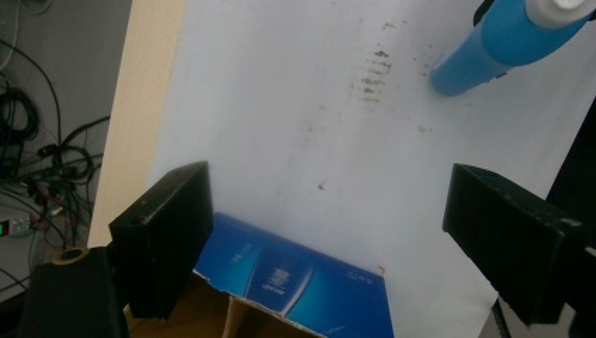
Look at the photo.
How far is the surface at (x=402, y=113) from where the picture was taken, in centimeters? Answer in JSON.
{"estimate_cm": 37.1}
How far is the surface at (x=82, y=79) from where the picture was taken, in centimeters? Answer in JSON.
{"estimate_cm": 117.2}
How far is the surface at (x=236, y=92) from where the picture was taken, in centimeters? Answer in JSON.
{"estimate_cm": 40.4}
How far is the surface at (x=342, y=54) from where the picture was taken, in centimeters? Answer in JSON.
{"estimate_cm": 37.4}
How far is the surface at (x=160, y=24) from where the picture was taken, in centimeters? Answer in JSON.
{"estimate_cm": 43.0}
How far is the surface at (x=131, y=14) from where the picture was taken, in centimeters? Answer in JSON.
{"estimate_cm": 43.8}
